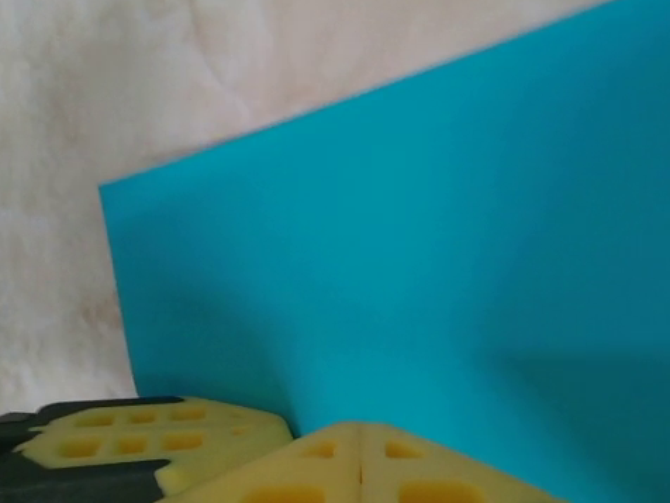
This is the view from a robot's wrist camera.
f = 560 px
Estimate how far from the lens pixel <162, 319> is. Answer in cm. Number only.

19.2

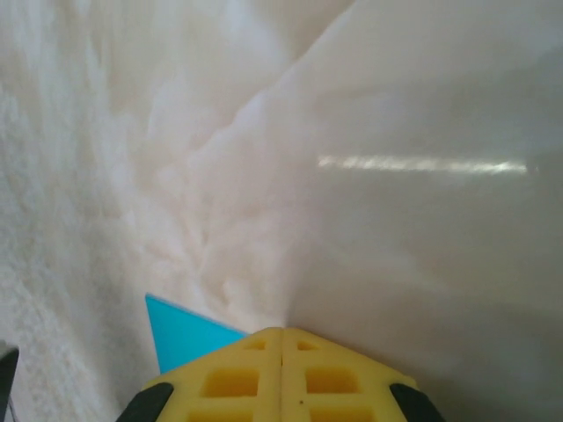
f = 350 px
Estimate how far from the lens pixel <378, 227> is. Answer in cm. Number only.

7.0

